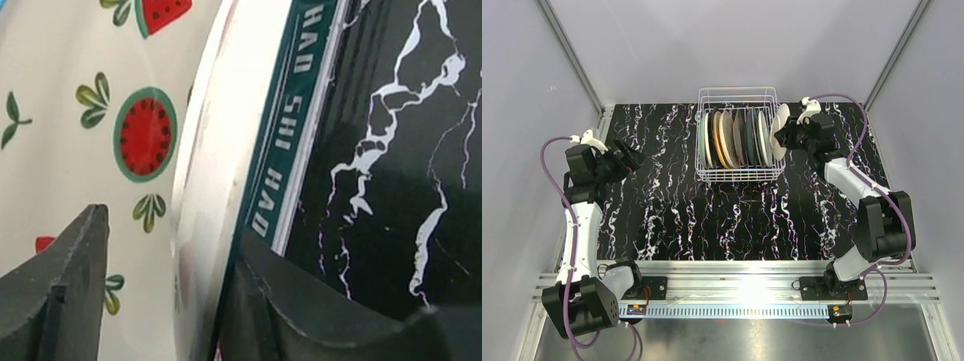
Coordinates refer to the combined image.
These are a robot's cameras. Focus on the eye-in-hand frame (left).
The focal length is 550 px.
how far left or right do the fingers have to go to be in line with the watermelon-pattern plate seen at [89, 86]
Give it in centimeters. 2.6 to the left
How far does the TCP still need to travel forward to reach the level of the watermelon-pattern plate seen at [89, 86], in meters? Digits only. 0.070
